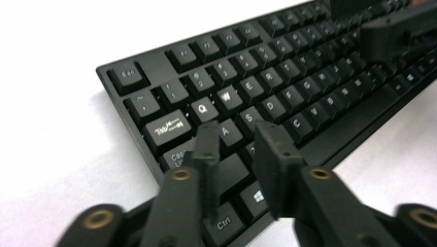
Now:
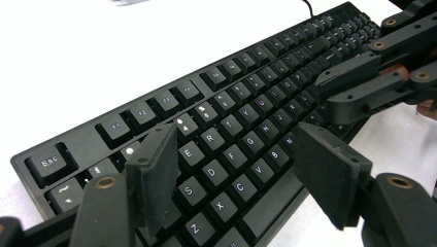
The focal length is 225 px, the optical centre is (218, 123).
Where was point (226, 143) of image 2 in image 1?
[283, 84]
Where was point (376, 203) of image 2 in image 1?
on the gripper
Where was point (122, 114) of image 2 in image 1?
[190, 45]
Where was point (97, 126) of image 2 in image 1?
[167, 52]
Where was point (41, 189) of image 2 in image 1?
[121, 97]
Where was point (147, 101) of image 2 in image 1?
[212, 37]
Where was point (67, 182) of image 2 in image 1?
[143, 93]
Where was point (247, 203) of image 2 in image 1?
[302, 139]
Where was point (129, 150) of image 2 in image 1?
[195, 75]
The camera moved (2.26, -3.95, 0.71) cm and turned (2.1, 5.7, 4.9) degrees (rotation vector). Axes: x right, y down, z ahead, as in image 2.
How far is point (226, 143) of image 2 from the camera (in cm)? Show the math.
In image 1: (283, 84)
Lens distortion: small
Without the rotation = (283, 84) rotated by (-2.1, -5.7, -4.9) degrees = (256, 89)
Disparity in y = 89 − 143 = -54 px
Pixels from centre = 89 − 123 = -34 px
Depth = (focal length × move down − pixels from centre × move ahead) ÷ disparity = (225 × (-3.95) − (-34) × 0.71) ÷ (-54) = (-888.75 − (-24.14)) ÷ (-54) = -864.61 ÷ (-54) = 16.0 cm
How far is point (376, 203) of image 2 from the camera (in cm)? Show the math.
In image 1: it moves with the camera, so can't triangulate
Estimated depth ≈ 6.1 cm
